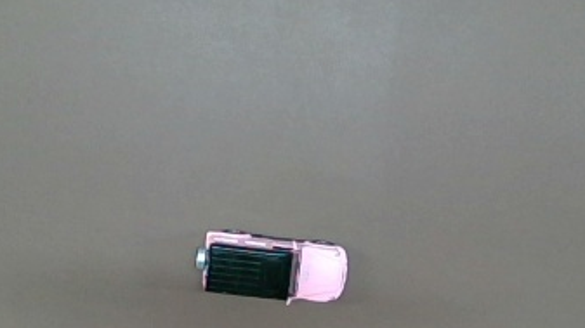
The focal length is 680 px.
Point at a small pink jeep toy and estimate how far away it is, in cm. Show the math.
Location: (242, 262)
Edges: (196, 259), (346, 276)
Size in pixels = √((346 - 196)² + (276 - 259)²) = 151 px
True size ≈ 13.1 cm
Depth = focal length × true size / size in pixels = 680 × 13.1 / 151 = 59.0 cm
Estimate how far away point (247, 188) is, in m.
0.60
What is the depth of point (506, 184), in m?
0.60
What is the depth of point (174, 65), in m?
0.59
